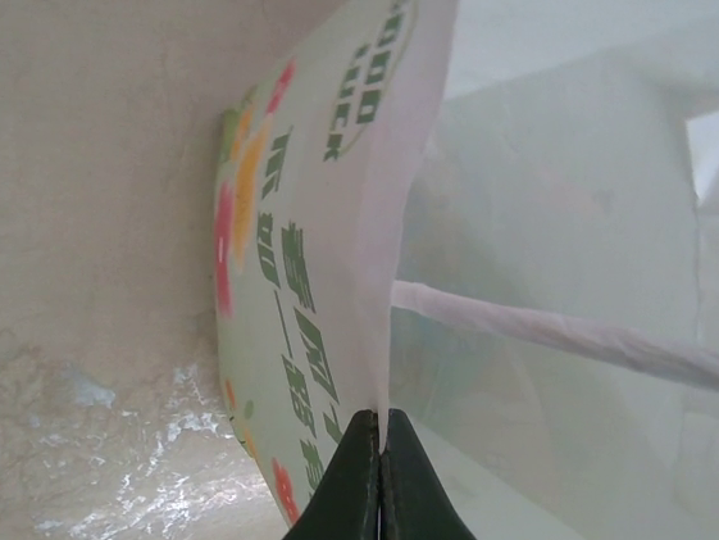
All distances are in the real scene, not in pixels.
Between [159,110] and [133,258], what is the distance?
0.09 metres

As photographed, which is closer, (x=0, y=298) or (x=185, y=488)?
(x=0, y=298)

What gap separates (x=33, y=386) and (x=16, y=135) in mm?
137

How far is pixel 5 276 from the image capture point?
0.27 m

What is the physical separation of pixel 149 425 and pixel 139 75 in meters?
0.21

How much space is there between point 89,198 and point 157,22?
11.1cm

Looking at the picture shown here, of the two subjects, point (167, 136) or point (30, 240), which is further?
point (167, 136)

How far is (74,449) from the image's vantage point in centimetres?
29.1

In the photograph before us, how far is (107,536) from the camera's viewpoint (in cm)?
30.2

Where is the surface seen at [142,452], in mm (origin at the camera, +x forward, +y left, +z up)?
(307, 132, -111)

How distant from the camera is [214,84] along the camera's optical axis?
0.31 meters

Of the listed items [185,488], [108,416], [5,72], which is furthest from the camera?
[185,488]

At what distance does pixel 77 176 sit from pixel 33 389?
4.74 inches

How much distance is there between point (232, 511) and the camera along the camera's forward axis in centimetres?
33.5

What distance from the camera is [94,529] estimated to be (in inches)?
11.73

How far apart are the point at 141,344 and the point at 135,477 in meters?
0.08

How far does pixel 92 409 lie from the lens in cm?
29.3

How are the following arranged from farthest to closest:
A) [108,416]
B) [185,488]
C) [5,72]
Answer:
1. [185,488]
2. [108,416]
3. [5,72]

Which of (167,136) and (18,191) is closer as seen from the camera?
(18,191)

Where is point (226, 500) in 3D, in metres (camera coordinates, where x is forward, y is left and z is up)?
(0.332, 0.088, -0.152)

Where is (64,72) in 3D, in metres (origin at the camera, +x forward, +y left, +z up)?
(0.275, 0.162, 0.109)

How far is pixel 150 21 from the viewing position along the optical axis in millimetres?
292

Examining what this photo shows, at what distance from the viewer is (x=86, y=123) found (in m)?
0.28
